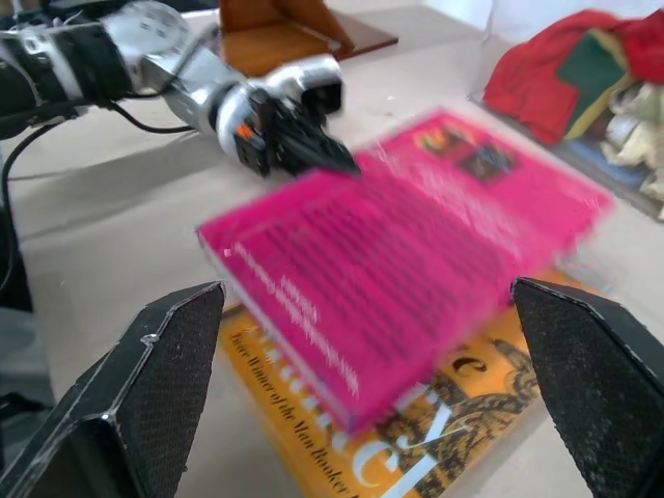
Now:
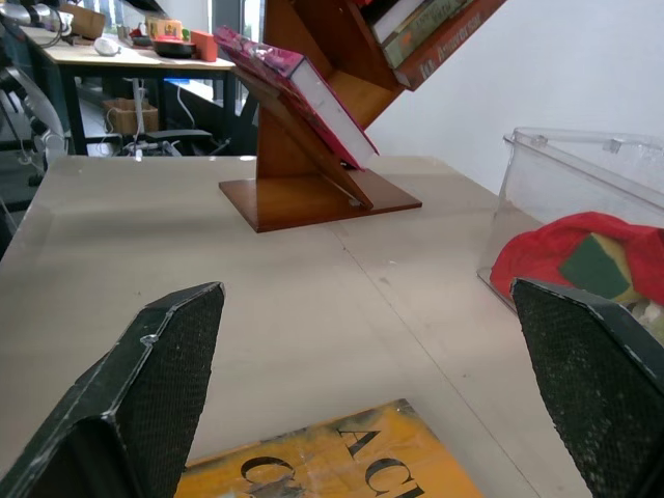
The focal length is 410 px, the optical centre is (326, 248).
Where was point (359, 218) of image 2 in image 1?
[341, 62]
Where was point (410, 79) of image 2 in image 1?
out of view
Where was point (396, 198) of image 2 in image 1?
[372, 36]
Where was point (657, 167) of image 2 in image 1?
out of view
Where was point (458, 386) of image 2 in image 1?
hidden
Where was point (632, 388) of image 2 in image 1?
on the gripper
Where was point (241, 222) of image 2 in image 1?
hidden
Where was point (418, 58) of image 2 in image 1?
out of view
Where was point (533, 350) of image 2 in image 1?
on the gripper
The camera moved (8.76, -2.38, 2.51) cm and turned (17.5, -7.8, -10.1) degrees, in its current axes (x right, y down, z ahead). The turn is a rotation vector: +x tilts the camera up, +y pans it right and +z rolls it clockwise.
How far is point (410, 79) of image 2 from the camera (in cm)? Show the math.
Match in image 1: out of view, so can't triangulate
Estimated depth ~ 52.9 cm
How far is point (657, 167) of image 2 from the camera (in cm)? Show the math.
Match in image 1: out of view, so can't triangulate
Estimated depth ~ 50.0 cm
